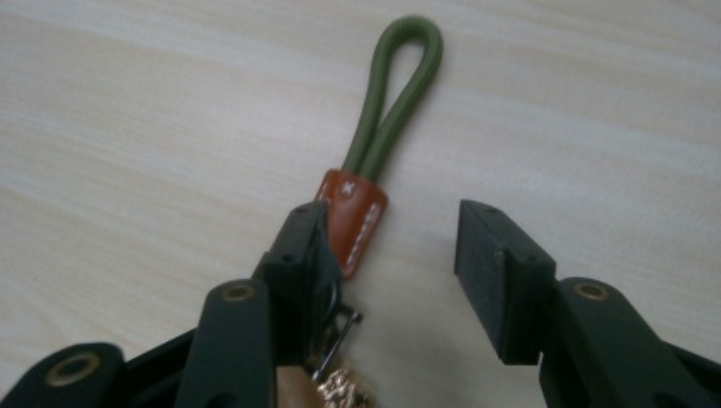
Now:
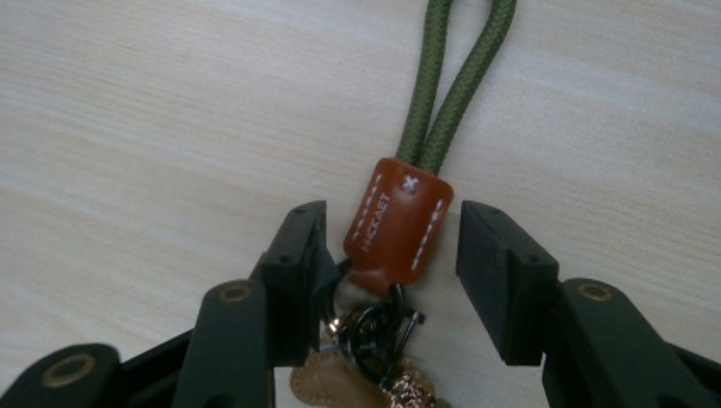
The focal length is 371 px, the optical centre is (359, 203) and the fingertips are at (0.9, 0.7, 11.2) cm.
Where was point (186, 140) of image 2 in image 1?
[176, 159]
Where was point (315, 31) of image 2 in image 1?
[287, 76]
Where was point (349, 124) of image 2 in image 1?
[307, 146]
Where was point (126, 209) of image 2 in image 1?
[118, 215]
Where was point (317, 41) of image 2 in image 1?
[288, 84]
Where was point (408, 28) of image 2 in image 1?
[359, 72]
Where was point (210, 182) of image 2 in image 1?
[190, 193]
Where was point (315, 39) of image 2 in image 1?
[286, 82]
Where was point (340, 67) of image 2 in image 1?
[305, 103]
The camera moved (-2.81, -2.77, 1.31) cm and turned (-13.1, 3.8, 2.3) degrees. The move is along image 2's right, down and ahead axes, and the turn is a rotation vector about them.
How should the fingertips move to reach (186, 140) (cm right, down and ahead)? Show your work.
In image 1: (176, 159)
Lens distortion: small
Without the rotation = (176, 159) rotated by (13.1, -3.8, -2.3) degrees = (129, 74)
Shift in y = 74 - 140 = -66 px
Pixels from centre = 74 - 203 = -129 px
Depth = (focal length * move down - pixels from centre * move ahead) / shift = (371 * (-2.77) - (-129) * 1.31) / (-66) = (-1027.67 - (-168.99)) / (-66) = -858.68 / (-66) = 13.0 cm
Right of the camera = (x - centre x) * depth / focal length = (186 - 359) * 13.0 / 371 = -6.1 cm
Down from the camera = (y - centre y) * depth / focal length = (140 - 203) * 13.0 / 371 = -2.2 cm
Offset = (right, down, depth) - fingertips = (-6.1, -2.2, 13.0) - (0.9, 0.7, 11.2) = (-7.0, -2.9, 1.8) cm
Is that point where the fingertips would close? no
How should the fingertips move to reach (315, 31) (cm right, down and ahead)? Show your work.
In image 1: (287, 76)
Lens distortion: small
Without the rotation = (287, 76) rotated by (13.1, -3.8, -2.3) degrees = (243, -28)
Shift in x = 243 - 315 = -72 px
Pixels from centre = 243 - 359 = -116 px
Depth = (focal length * move right - pixels from centre * move ahead) / shift = (371 * (-2.81) - (-116) * 1.31) / (-72) = (-1042.51 - (-151.96)) / (-72) = -890.55 / (-72) = 12.4 cm
Right of the camera = (x - centre x) * depth / focal length = (315 - 359) * 12.4 / 371 = -1.5 cm
Down from the camera = (y - centre y) * depth / focal length = (31 - 203) * 12.4 / 371 = -5.7 cm
Offset = (right, down, depth) - fingertips = (-1.5, -5.7, 12.4) - (0.9, 0.7, 11.2) = (-2.4, -6.4, 1.2) cm
Is that point where the fingertips would close? no
